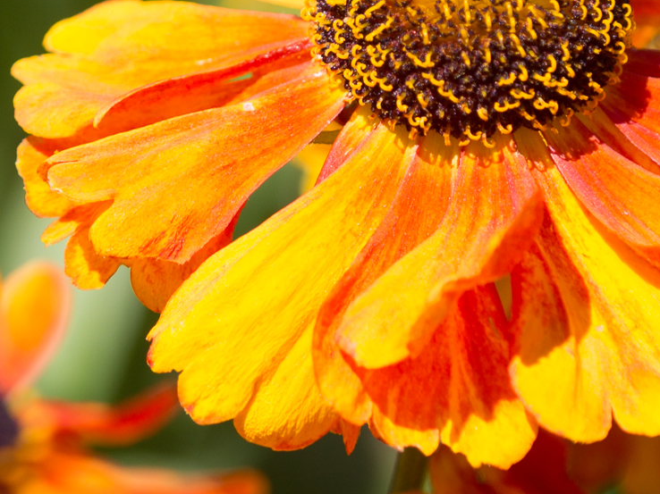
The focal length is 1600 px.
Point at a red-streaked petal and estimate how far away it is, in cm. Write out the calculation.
Pixel: (275, 303)
Edge pixels: (203, 421), (385, 129)
Span in the image = √((385 − 203)² + (421 − 129)²) = 344 px
Actual span ≈ 2.0 cm
Distance = focal length × actual span ÷ span in the image = 1600 × 2.0 ÷ 344 = 9.3 cm
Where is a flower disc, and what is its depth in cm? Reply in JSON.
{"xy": [471, 3], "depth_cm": 10.2}
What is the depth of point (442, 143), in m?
0.104
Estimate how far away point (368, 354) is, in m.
0.086
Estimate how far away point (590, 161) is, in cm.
10.5
